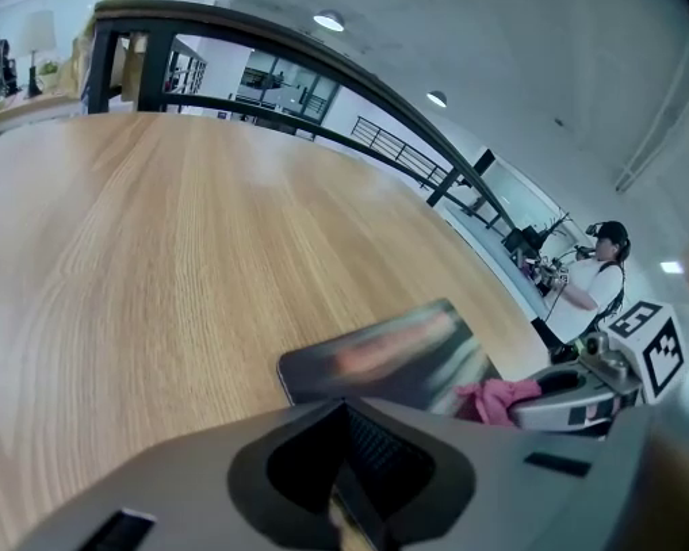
Pixel (x=336, y=165) and pixel (x=205, y=178): distance?
Options: 32.5 cm | 15.8 cm | 3.7 cm | 7.7 cm
32.5 cm
Tell which is farther away: pixel (x=343, y=263) or pixel (x=247, y=244).
Options: pixel (x=247, y=244) | pixel (x=343, y=263)
pixel (x=343, y=263)
Going by depth from the camera, is pixel (x=205, y=178) the nearer one relative to pixel (x=336, y=165)?
Options: Yes | No
Yes
Would pixel (x=382, y=207) be farther from the viewpoint than pixel (x=274, y=260)?
Options: Yes | No
Yes
From the camera, how far is pixel (x=485, y=378)?
Options: 18.3 cm | 7.5 cm | 11.7 cm | 4.8 cm
18.3 cm
Measure how far pixel (x=485, y=378) and pixel (x=382, y=207) are from each other.
Options: 19.9 cm | 32.5 cm
32.5 cm
Estimate how far pixel (x=343, y=263) lies from pixel (x=274, y=260) in the physical scene.
Options: 10.2 cm | 15.2 cm | 4.5 cm | 6.8 cm
6.8 cm
